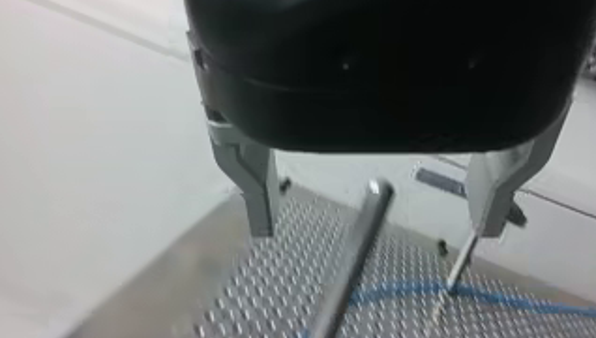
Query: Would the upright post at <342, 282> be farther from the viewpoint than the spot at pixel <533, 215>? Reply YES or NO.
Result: NO
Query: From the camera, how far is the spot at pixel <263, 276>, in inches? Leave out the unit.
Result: 18.5
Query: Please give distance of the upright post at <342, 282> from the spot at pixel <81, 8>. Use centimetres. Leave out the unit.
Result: 121.7
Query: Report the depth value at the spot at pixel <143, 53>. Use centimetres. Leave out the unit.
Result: 118.9
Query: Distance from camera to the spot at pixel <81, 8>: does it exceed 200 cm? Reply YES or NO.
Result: NO
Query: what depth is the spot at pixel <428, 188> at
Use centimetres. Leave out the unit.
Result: 115.9
